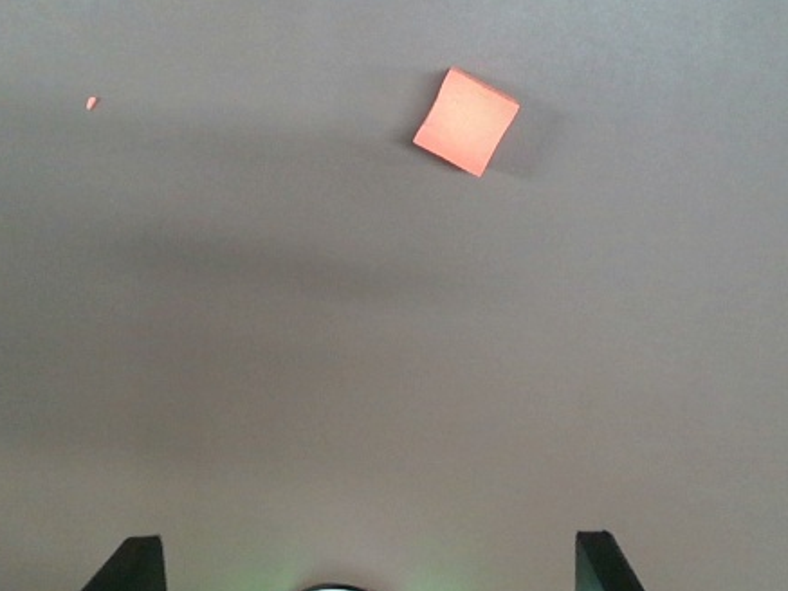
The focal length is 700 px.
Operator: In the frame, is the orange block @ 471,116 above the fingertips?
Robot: Yes.
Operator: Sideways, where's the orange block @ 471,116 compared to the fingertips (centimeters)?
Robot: 5.7 centimetres right.
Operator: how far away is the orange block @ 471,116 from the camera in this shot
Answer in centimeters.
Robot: 55.1 centimetres.
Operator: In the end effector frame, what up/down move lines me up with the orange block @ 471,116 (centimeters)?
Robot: 15.0 centimetres up.
